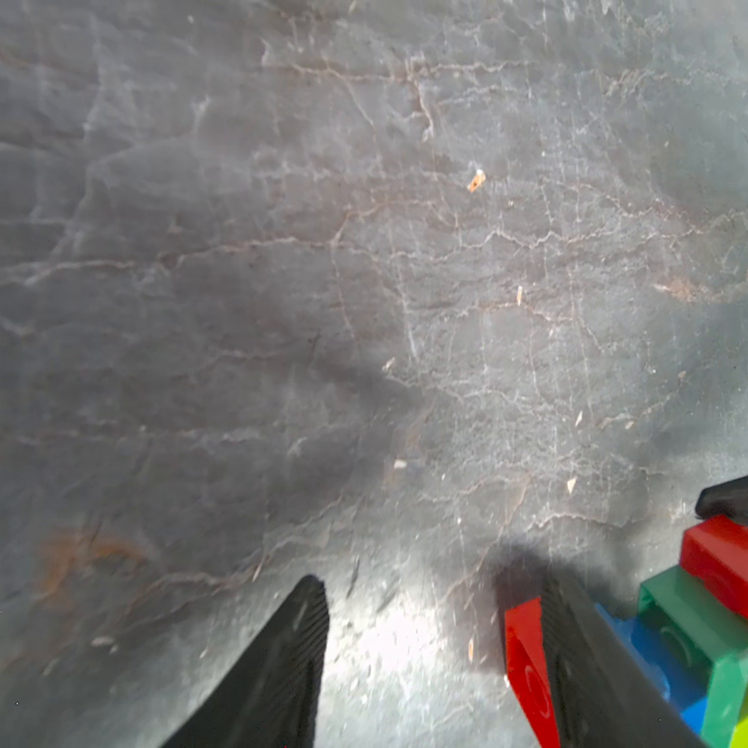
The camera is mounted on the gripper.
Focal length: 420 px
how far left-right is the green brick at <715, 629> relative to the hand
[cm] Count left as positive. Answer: -9.5
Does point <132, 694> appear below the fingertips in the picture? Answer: yes
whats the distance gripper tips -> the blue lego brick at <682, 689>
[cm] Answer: 10.0
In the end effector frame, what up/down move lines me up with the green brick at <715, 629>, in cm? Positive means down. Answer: +4.9
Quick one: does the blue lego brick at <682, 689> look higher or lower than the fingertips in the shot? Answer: lower
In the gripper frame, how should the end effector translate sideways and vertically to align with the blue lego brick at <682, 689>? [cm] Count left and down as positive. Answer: -8.0, +5.8
